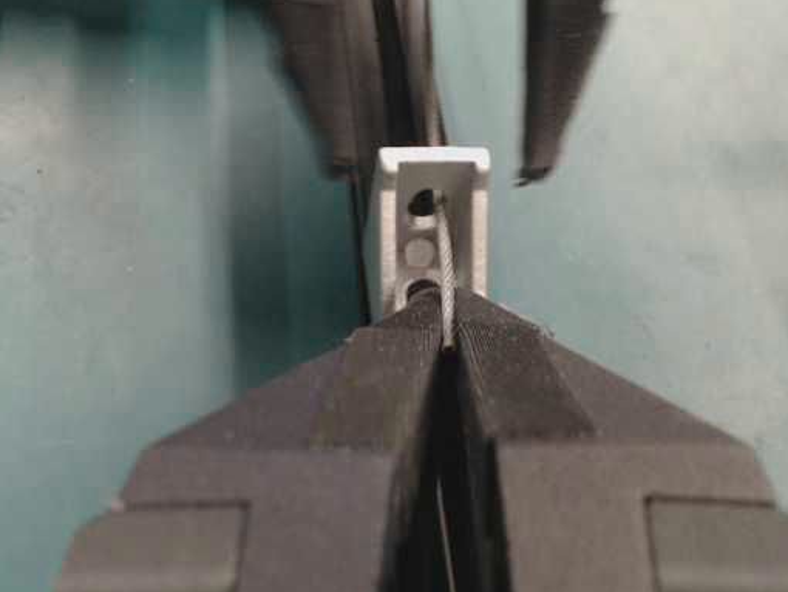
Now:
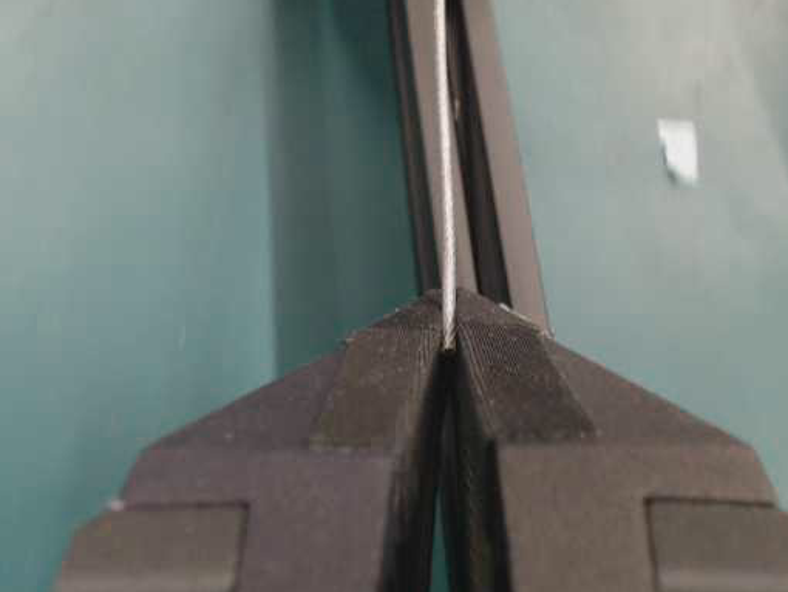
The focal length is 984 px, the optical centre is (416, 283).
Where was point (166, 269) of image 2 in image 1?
out of view
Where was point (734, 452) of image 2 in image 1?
on the gripper
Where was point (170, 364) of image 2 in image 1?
moved
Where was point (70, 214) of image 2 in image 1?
out of view
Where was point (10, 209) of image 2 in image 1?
out of view
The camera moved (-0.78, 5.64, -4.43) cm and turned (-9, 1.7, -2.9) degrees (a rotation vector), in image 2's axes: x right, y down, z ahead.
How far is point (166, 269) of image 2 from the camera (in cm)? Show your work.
Same point in image 1: out of view, so can't triangulate
Depth ≈ 20.8 cm
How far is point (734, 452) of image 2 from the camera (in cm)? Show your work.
Same point in image 1: it moves with the camera, so can't triangulate
Depth ≈ 6.8 cm
